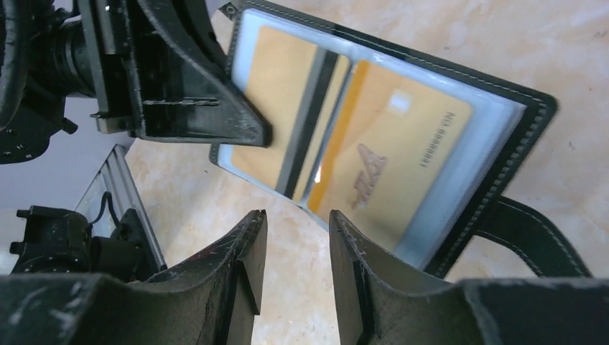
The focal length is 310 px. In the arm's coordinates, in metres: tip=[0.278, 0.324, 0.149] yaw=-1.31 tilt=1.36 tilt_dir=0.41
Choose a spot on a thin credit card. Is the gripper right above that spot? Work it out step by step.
Thin credit card: pixel (402, 120)
Where the gripper would land: (394, 259)
Offset right in the image ≈ 0.055 m
Offset up in the image ≈ 0.036 m
Image right, in the arm's axes = (cos(yaw), sin(yaw)) = (cos(-1.31), sin(-1.31)) = (0.258, -0.966)
Image up, in the arm's axes = (-sin(yaw), cos(yaw)) = (0.966, 0.258)
Move = offset right × image right + offset up × image up = 0.055 × (0.258, -0.966) + 0.036 × (0.966, 0.258) = (0.049, -0.044) m
Target = tip + move = (0.278, 0.324) + (0.049, -0.044) = (0.327, 0.280) m
Length of the move = √(0.049² + (-0.044)²) = 0.066 m
Lined up (within 0.02 m)? 0.066 ≥ 0.02, so no
